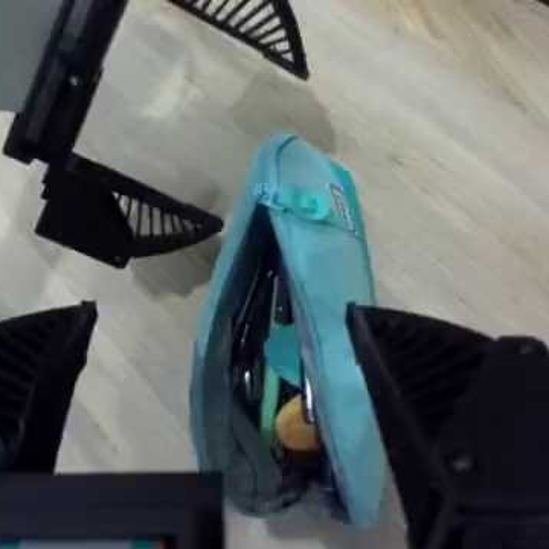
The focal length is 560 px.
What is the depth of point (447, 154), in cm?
38.7
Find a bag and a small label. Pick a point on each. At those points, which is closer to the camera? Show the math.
Bag: at (295, 223), depth ≈ 31.0 cm
Small label: at (333, 188), depth ≈ 35.3 cm
Compare the depths: 31.0 < 35.3
Closer to the camera: bag
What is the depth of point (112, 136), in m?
0.45
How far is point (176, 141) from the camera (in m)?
0.44
